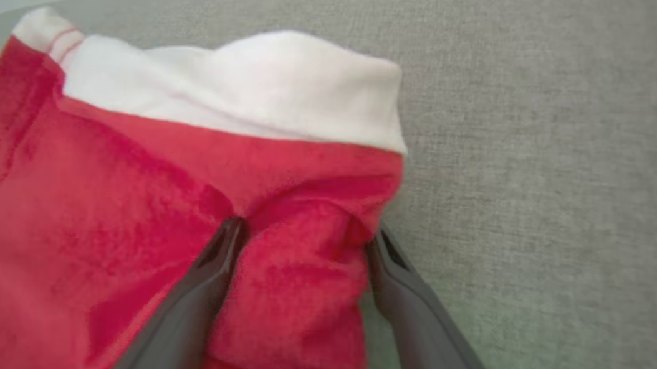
> Which is the far one, the point at (363,25) or the point at (116,30)? Reply in plain English.
Of the pair the point at (363,25) and the point at (116,30), the one farther out is the point at (116,30).
> How far apart are the point at (191,2) and the point at (363,25) in real space, point to point, in cm? Reply in plain English.
The distance separating the point at (191,2) and the point at (363,25) is roughly 12.0 centimeters.
> What's the straight distance from the point at (159,30) over to the point at (116,30), in cm? Reply in plain English.
As the crow flies, the point at (159,30) to the point at (116,30) is 4.7 centimeters.
> Estimate how far from the lens the point at (191,2) is. Use cm. Reply in plain English.
The point at (191,2) sits 18.7 centimeters from the camera.
> What's the camera depth reading for the point at (159,30), in cm? Reply in plain English.
Along the camera's viewing axis, the point at (159,30) is 18.3 centimeters out.
